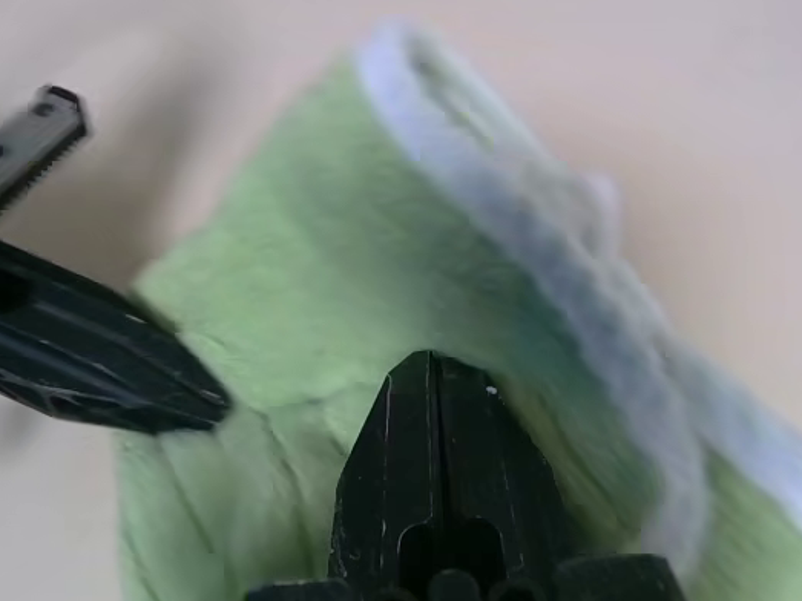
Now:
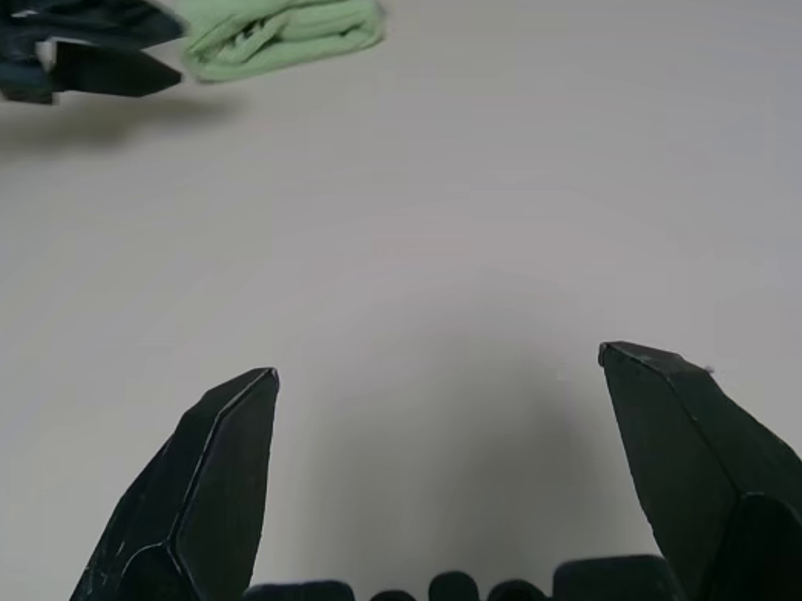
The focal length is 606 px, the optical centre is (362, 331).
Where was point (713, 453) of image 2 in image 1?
on the gripper
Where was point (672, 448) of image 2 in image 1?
on the gripper
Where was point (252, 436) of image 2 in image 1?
on the gripper
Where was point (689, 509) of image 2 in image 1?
on the gripper
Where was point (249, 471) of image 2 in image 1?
on the gripper
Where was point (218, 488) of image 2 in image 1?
on the gripper
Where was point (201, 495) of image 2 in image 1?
on the gripper
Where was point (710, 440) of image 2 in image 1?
on the gripper
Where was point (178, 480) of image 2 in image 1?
on the gripper
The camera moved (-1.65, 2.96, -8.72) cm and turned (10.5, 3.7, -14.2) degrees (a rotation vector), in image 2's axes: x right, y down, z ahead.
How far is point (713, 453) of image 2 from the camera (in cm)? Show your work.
Same point in image 1: it moves with the camera, so can't triangulate
Depth by eye ≈ 8.3 cm
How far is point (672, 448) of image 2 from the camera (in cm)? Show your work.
Same point in image 1: it moves with the camera, so can't triangulate
Depth by eye ≈ 9.5 cm
